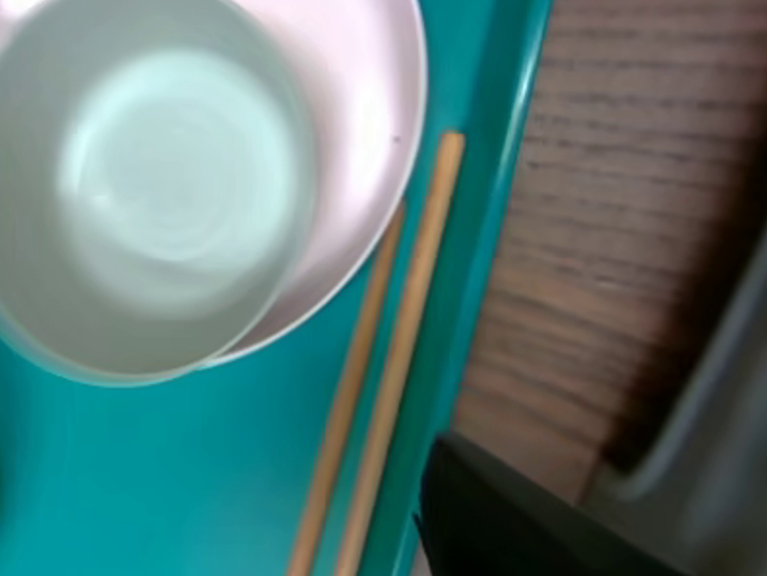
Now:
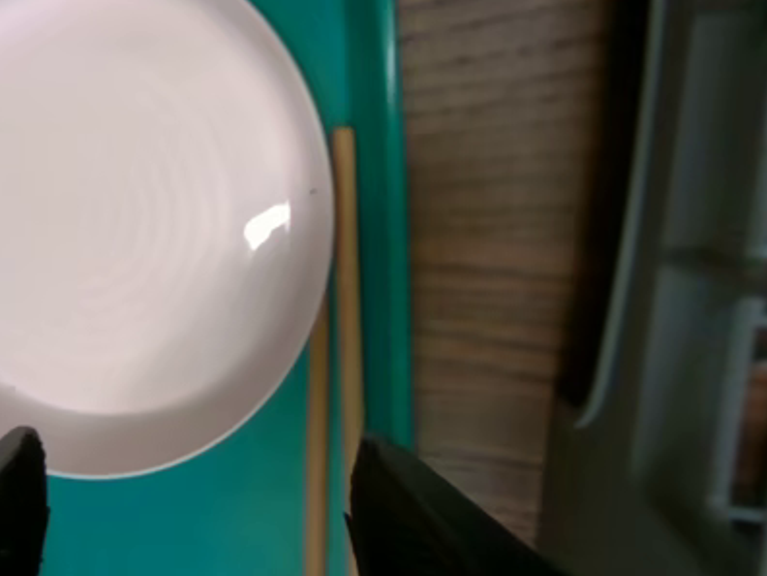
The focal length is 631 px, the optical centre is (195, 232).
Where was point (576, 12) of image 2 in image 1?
[737, 75]
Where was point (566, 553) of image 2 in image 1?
out of view
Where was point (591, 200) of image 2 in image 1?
[695, 273]
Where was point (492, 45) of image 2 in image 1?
[635, 89]
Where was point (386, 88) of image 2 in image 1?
[513, 103]
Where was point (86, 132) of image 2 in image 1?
[193, 75]
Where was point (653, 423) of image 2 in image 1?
[717, 507]
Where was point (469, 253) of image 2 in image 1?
[549, 293]
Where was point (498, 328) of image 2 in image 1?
[557, 377]
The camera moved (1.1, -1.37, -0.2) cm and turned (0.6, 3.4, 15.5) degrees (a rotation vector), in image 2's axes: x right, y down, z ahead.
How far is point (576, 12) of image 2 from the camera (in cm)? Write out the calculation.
Match in image 1: (737, 75)
Lens distortion: small
Corrected for the turn = (737, 75) rotated by (-0.6, -3.4, -15.5) degrees = (617, -39)
Parallax in y = -39 - 12 = -51 px
Pixels from centre = -39 - 232 = -271 px
Depth = (focal length * move down - pixels from centre * move ahead) / parallax = (631 * (-1.37) - (-271) * (-0.2)) / (-51) = (-864.47 - 54.2) / (-51) = -918.67 / (-51) = 18.0 cm
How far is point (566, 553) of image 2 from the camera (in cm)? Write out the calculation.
Match in image 1: out of view, so can't triangulate
Estimated depth: about 17.9 cm
